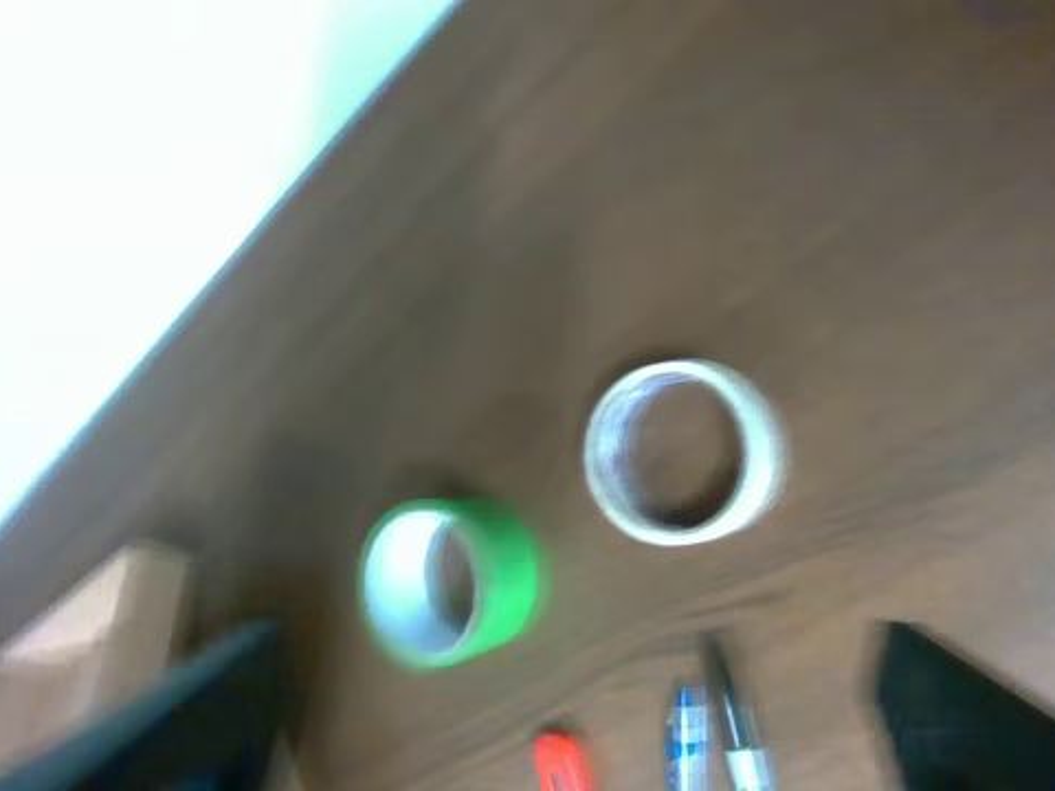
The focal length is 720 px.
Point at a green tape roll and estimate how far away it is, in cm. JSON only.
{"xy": [425, 636], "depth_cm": 40.9}
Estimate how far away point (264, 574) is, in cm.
51.2
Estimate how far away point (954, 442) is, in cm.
31.6
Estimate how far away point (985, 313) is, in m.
0.315
